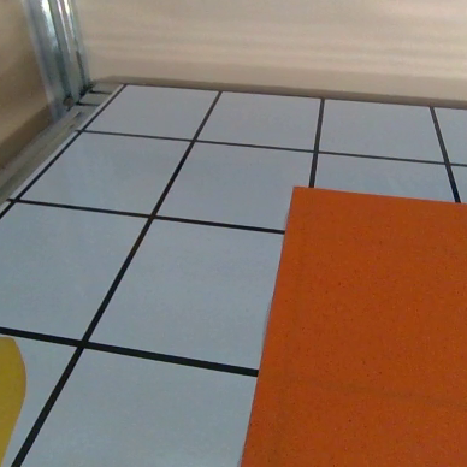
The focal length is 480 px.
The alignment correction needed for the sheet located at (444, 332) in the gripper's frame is 95 millimeters right and 96 millimeters down.
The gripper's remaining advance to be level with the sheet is 111 millimeters.
